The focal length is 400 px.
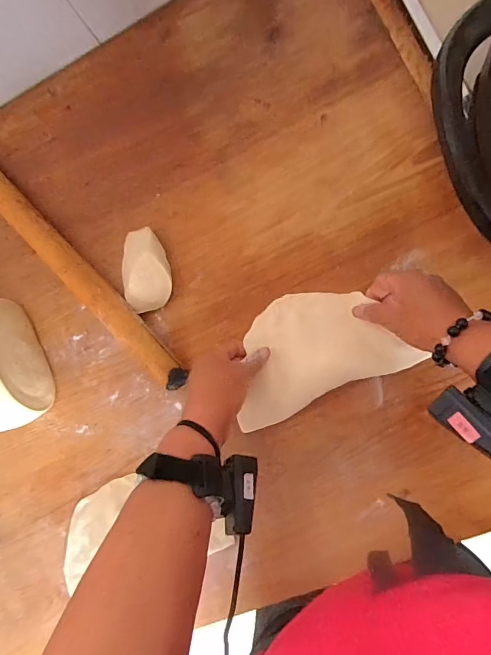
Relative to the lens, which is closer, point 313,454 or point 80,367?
point 313,454

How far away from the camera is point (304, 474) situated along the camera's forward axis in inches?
18.84

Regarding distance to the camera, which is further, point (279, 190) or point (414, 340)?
point (279, 190)

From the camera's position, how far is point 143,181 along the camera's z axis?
535mm

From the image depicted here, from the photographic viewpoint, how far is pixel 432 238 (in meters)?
0.461

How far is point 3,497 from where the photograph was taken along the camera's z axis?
562mm

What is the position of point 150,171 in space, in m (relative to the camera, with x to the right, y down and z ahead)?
(-0.126, -0.206, 0.534)

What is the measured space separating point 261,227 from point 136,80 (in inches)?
10.56

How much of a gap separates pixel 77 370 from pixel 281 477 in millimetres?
302

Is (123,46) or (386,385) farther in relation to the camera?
(123,46)

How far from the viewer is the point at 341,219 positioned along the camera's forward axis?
1.565 ft

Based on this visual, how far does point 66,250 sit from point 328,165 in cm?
35.1

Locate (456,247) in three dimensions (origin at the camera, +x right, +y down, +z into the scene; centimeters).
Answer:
(23.9, -9.1, 45.6)

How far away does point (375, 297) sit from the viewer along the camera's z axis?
0.449 m

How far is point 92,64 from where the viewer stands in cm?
56.4

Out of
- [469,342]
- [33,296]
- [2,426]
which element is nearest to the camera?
[469,342]

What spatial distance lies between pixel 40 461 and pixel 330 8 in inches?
27.25

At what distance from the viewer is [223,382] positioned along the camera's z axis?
414mm

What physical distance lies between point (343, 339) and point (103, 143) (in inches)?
16.32

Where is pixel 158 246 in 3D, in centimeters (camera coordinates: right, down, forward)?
(-10.7, -10.0, 49.7)

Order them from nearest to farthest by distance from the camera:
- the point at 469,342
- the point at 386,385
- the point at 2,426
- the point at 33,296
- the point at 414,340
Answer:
the point at 469,342
the point at 414,340
the point at 386,385
the point at 2,426
the point at 33,296

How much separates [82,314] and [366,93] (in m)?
0.452

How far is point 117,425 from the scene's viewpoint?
1.741 ft
